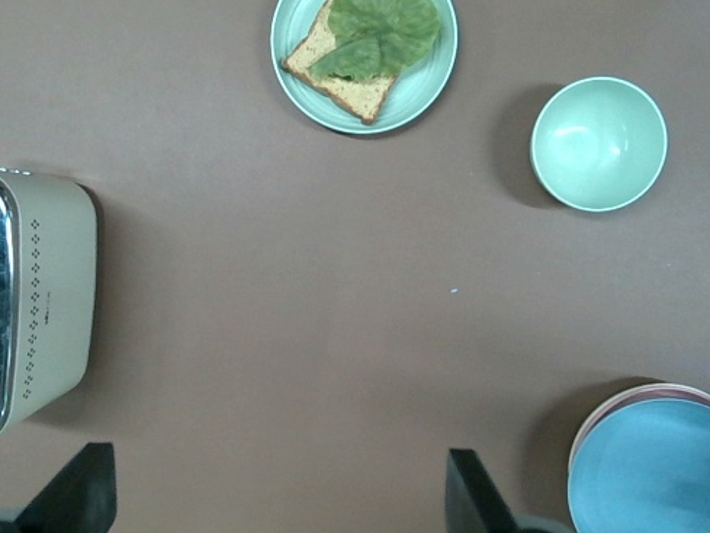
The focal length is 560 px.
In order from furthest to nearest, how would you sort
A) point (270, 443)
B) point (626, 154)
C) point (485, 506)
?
1. point (270, 443)
2. point (626, 154)
3. point (485, 506)

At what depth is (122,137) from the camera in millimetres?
625

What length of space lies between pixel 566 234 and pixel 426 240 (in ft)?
0.512

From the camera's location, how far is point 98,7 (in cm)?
61.2

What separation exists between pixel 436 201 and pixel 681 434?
0.374 m

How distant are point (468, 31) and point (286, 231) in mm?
297

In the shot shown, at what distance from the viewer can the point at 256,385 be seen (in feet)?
2.131

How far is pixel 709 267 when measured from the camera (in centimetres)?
64.6

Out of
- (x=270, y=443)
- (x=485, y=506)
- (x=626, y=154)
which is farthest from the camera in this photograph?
(x=270, y=443)

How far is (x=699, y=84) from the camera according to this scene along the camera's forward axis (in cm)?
63.1

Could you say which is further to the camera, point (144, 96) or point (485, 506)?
point (144, 96)

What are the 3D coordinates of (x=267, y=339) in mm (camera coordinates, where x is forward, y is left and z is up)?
(646, 101, -84)

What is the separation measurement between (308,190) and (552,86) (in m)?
0.291

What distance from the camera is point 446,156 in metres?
0.633

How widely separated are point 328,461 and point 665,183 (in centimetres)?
49.0

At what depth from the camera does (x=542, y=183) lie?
59.5 cm

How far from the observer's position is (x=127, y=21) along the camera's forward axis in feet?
2.014

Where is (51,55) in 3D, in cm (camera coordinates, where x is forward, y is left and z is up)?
(61.5, 34.6, 24.0)

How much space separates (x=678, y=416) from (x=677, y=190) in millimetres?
248

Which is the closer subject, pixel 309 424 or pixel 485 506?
pixel 485 506

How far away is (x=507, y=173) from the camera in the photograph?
0.635 meters

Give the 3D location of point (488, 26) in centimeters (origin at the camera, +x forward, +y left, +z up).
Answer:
(62.3, -14.5, 26.2)
